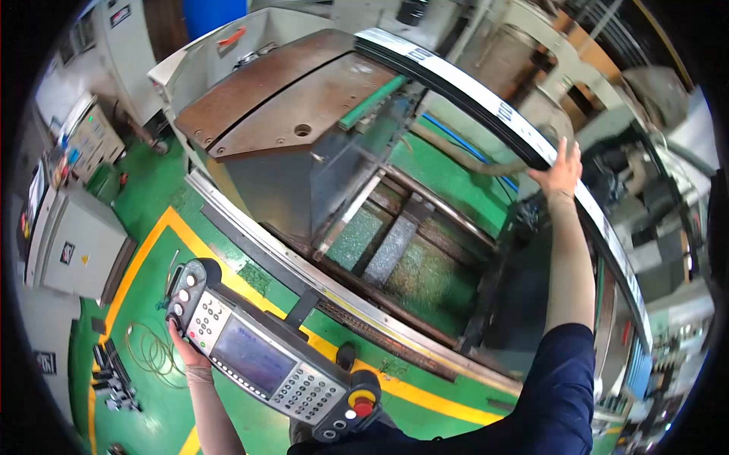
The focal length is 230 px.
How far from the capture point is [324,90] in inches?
15.57

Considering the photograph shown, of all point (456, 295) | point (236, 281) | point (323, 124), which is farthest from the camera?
point (456, 295)

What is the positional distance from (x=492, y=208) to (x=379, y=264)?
4.044 ft

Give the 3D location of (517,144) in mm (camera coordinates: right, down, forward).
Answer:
(344, -201, 443)

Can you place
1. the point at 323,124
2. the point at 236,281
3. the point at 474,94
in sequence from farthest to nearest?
1. the point at 236,281
2. the point at 474,94
3. the point at 323,124

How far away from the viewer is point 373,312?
934 millimetres

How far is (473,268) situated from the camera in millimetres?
1556

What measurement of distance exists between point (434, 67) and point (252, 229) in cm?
90.9

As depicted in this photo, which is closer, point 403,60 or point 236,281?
point 403,60

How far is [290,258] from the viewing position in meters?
0.939

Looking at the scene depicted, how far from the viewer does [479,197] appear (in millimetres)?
1946

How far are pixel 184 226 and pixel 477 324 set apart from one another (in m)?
1.975

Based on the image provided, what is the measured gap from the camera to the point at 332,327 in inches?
53.54

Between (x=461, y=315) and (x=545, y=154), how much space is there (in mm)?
1303

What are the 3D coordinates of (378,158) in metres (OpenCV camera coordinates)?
(0.040, -0.349, 1.110)

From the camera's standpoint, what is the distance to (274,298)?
1293 millimetres

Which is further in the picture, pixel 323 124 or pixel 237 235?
pixel 237 235

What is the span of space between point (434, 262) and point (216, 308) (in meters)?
1.472

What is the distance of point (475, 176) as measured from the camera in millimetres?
2103

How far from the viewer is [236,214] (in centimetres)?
92.8

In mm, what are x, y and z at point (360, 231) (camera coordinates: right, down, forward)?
(-71, 16, 1602)

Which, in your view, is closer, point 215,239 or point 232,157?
point 232,157

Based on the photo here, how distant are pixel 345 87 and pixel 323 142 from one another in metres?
0.140
